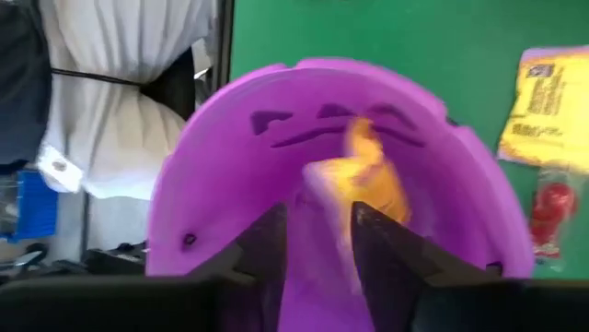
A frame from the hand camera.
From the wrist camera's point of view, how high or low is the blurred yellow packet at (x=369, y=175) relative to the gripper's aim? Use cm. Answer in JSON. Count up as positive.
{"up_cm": 0.5}
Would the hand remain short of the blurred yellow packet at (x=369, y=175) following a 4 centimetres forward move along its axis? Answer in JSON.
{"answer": false}
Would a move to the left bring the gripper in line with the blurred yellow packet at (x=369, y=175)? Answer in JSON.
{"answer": false}
